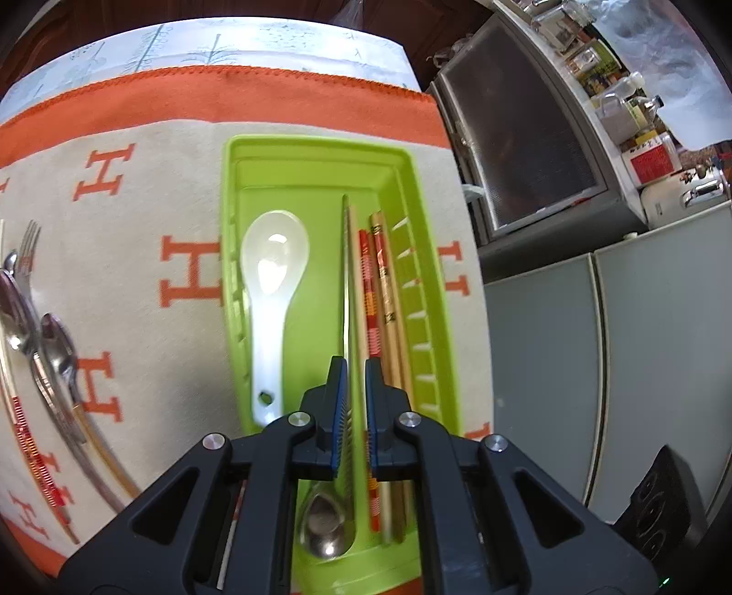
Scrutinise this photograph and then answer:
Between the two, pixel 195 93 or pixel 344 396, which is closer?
pixel 344 396

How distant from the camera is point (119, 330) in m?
0.119

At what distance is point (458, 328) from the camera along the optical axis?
0.196 m

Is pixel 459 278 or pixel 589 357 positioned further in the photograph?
pixel 589 357

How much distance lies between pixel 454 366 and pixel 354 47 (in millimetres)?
344

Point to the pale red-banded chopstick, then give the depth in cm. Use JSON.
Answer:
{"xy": [358, 298], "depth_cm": 17.3}

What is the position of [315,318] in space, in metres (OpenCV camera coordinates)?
(-0.025, 0.018, 0.165)

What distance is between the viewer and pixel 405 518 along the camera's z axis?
150 millimetres

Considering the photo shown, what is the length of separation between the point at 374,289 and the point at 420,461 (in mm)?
126

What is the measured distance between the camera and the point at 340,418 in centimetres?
7.9

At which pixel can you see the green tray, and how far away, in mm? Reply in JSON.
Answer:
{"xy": [320, 147], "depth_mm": 147}

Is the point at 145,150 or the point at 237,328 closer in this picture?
the point at 237,328

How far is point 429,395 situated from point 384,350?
0.131 ft

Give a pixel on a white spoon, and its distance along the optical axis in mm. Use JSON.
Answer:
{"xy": [275, 266], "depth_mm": 151}

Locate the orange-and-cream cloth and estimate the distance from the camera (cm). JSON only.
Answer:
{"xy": [137, 206], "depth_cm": 13.4}

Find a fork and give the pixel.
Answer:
[28,243]

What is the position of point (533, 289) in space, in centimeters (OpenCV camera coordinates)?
(35.0, 0.2, 49.0)

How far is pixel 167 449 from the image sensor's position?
11.6cm

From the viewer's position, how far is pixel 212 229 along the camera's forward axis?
15.3 cm

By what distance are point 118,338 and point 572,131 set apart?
65.9 centimetres

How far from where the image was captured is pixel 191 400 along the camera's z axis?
0.130m

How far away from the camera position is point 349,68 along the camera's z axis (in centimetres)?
22.9
